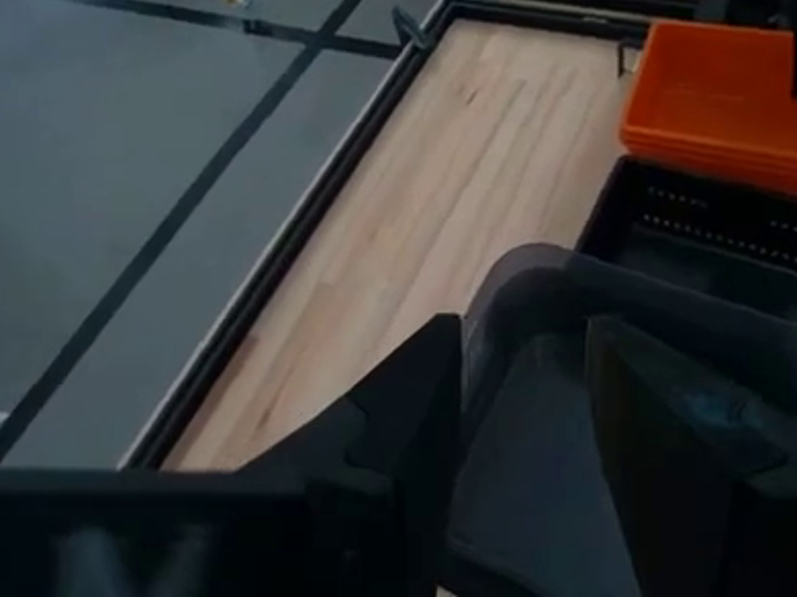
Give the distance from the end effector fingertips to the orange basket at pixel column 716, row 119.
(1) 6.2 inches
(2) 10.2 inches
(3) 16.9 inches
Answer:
3
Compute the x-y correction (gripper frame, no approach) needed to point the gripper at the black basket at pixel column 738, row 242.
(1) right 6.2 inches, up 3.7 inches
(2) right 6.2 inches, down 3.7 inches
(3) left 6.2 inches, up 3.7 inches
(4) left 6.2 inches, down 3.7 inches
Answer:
2
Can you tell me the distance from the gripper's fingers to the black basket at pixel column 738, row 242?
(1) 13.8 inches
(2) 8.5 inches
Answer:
1
